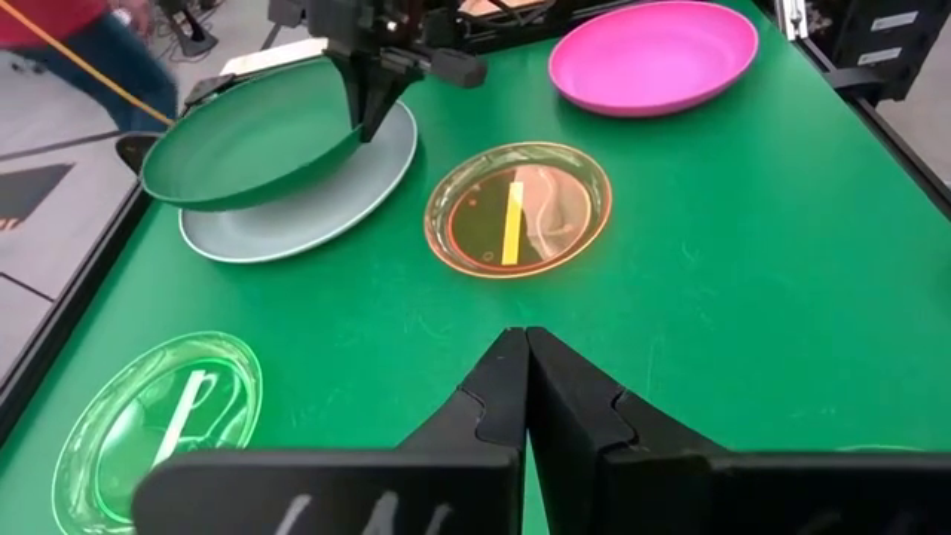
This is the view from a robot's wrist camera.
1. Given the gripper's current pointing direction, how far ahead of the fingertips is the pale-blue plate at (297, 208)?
0.379 meters
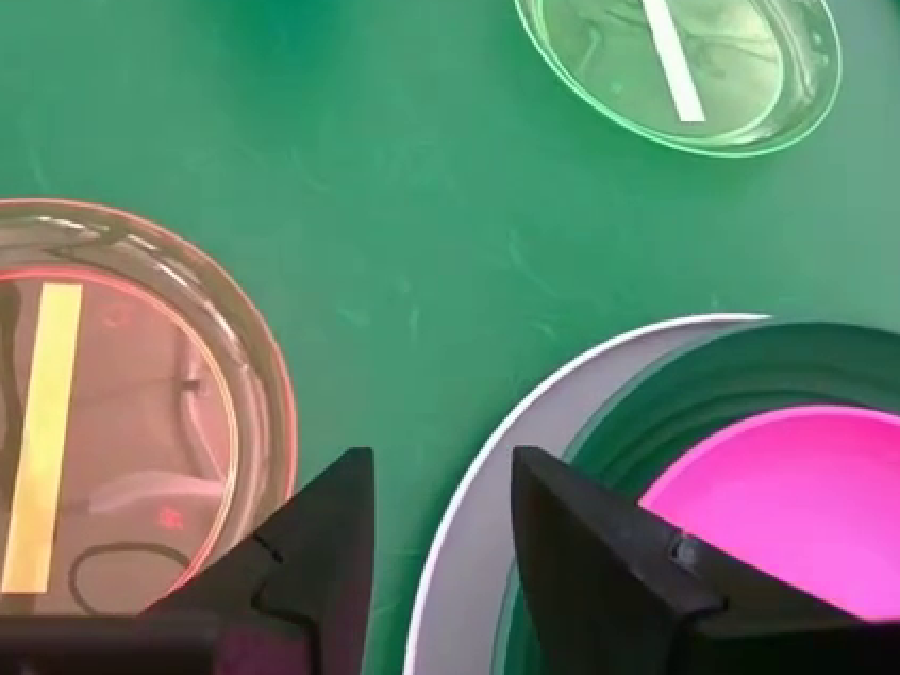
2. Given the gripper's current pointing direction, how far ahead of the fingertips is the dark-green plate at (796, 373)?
0.108 meters
